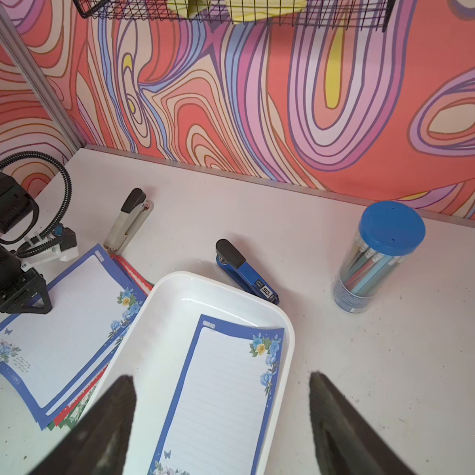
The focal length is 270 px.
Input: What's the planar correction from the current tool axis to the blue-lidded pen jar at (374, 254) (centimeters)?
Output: You'd move 18.2 centimeters right and 7.5 centimeters down.
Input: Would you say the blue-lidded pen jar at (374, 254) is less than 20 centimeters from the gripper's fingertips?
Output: nope
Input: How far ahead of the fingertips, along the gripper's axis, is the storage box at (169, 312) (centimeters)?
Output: 32.9 centimeters in the pointing direction.
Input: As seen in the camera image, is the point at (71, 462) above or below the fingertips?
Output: The point at (71, 462) appears below the fingertips in the camera image.
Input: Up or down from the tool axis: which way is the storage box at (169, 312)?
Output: Move down.
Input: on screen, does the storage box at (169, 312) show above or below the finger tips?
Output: In the picture, the storage box at (169, 312) is above the finger tips.
